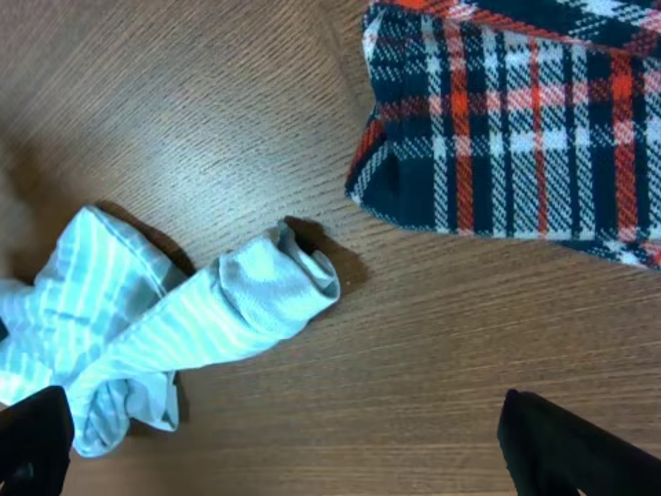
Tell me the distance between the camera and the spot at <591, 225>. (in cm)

12.2 cm

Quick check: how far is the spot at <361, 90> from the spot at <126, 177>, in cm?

13.6 cm

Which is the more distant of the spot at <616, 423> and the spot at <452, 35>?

the spot at <616, 423>

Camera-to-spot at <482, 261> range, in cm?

16.5 cm

